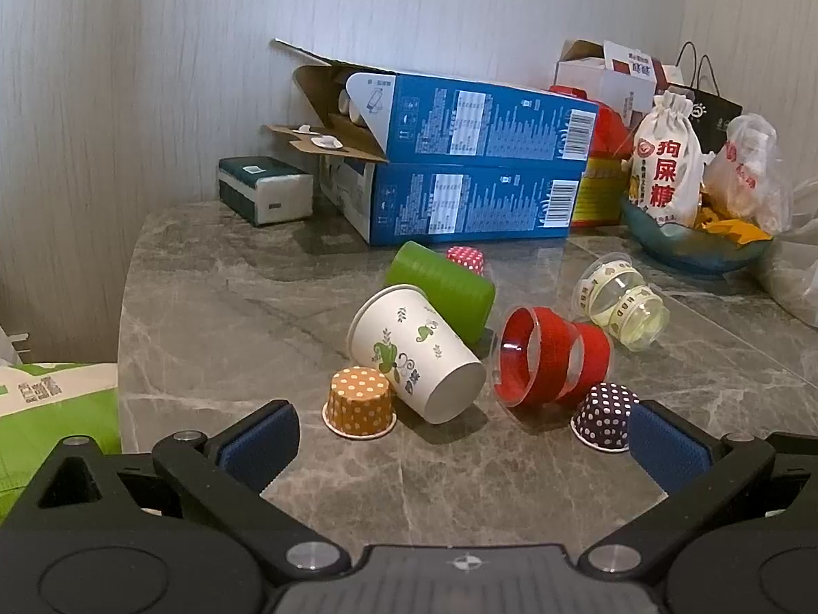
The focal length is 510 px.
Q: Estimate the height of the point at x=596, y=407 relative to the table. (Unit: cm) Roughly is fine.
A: 3
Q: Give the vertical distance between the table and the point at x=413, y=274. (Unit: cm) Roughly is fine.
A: 6
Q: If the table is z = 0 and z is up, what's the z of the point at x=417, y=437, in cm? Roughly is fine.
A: 0
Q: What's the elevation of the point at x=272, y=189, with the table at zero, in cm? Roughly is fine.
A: 5
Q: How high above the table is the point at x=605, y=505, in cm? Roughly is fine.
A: 0
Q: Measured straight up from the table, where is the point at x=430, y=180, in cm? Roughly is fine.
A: 8
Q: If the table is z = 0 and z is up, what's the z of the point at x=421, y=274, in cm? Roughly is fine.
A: 6
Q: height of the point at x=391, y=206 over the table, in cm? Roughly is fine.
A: 5
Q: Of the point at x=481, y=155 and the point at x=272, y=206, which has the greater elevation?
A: point at x=481, y=155
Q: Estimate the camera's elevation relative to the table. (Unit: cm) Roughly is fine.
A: 23
